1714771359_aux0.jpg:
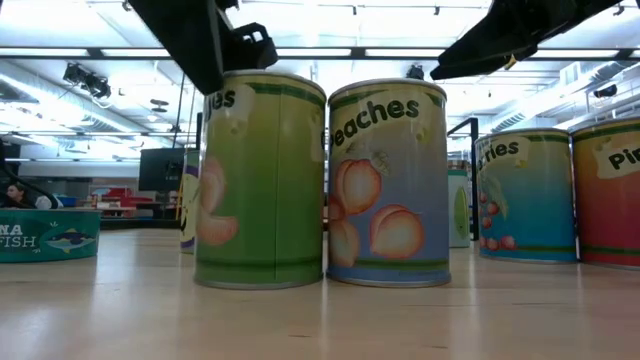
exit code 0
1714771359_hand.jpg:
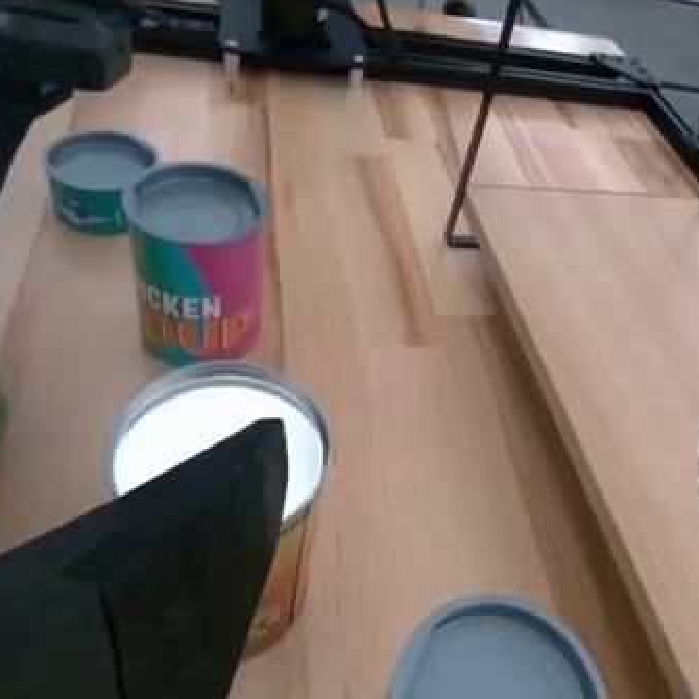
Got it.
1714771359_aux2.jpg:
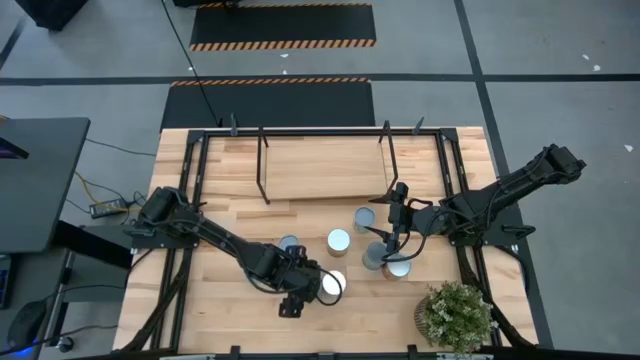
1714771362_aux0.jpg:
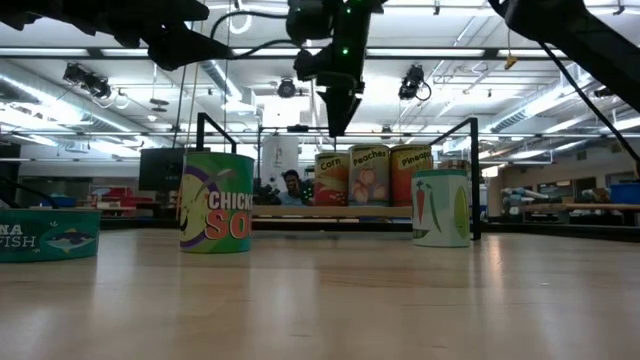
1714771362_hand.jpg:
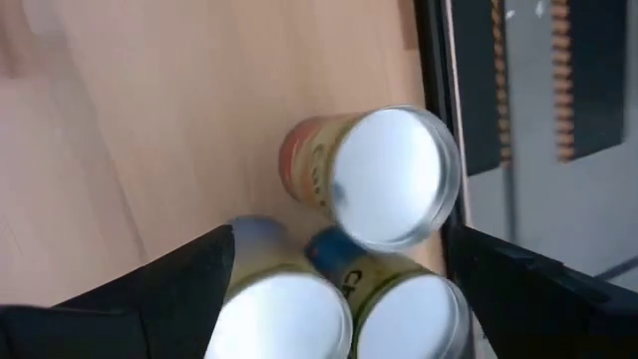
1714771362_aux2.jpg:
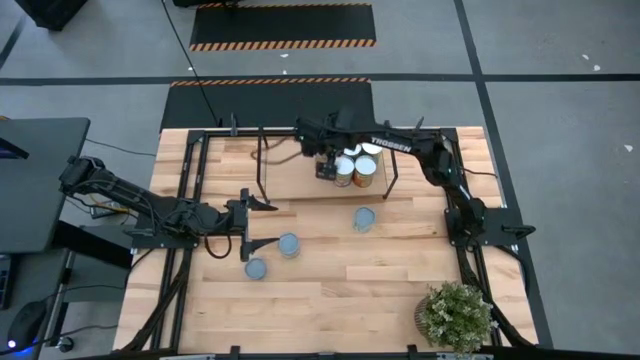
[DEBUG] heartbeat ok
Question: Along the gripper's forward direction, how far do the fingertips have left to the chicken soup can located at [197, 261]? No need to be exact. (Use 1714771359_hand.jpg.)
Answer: Approximately 0.20 m.

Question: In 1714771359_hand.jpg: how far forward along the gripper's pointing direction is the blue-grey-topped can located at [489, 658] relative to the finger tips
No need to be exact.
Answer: The blue-grey-topped can located at [489, 658] is 0.06 m ahead.

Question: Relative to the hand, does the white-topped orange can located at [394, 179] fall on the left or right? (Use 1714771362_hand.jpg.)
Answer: Looks like right.

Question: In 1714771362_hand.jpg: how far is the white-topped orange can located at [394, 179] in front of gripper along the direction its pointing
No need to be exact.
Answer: 0.04 m from the fingertips.

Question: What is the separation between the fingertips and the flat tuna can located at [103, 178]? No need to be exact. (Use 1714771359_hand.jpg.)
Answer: Around 0.38 m, I'd say.

